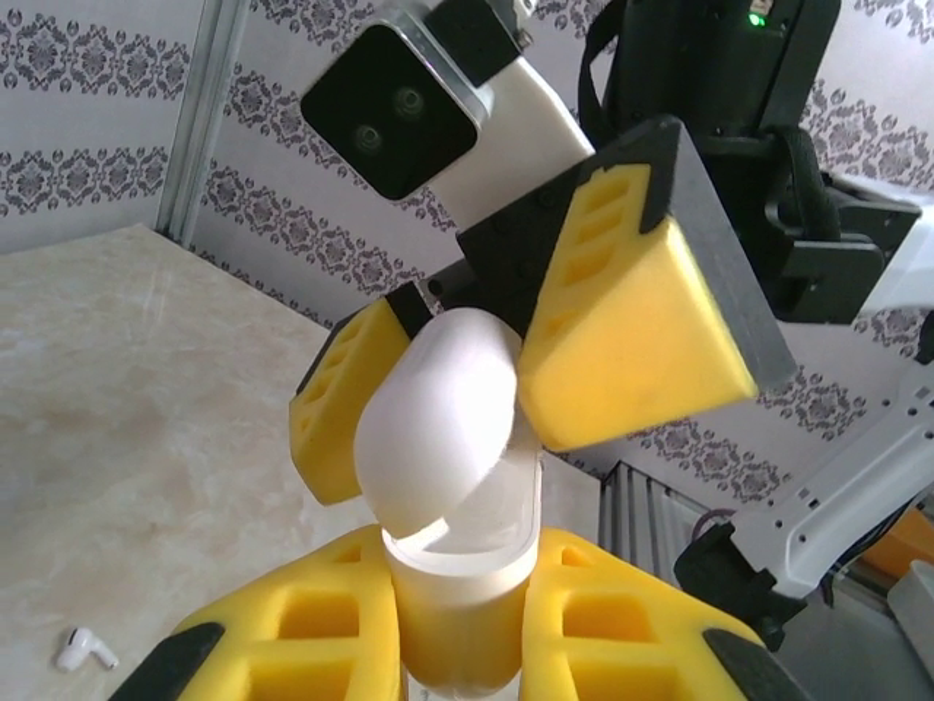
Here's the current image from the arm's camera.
Query: Suppose the earbud at (82, 643) and a cup placed at the exact middle of the image trade positions. Which way does the cup travel, left or right?
Result: left
Query: Shifting my gaze from the lid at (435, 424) to the earbud at (82, 643) in this shot, do my eyes move right or left?
Result: left
Query: In a depth map from this camera where larger values mean farther, would the lid have a larger value than the earbud at (82, 643)?
Result: no
Query: Switching sharp focus from the lid to the earbud at (82, 643), should the focus distance move farther or nearer?
Result: farther
